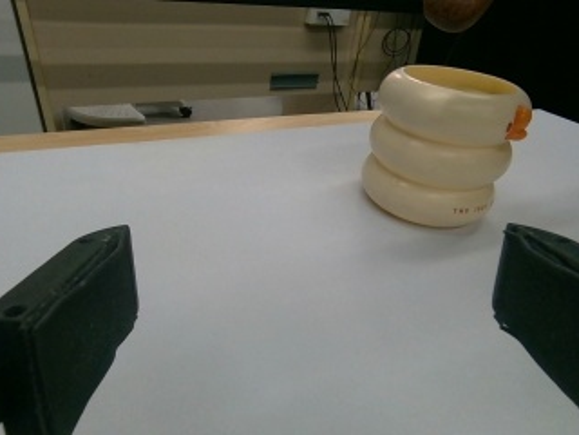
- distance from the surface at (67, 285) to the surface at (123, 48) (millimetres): 1373
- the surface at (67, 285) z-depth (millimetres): 65
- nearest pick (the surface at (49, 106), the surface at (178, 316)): surface at (178, 316)
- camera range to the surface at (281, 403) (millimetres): 167
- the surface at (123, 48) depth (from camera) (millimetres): 1223
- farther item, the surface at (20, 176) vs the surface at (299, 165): surface at (299, 165)
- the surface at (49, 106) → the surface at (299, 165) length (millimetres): 1185
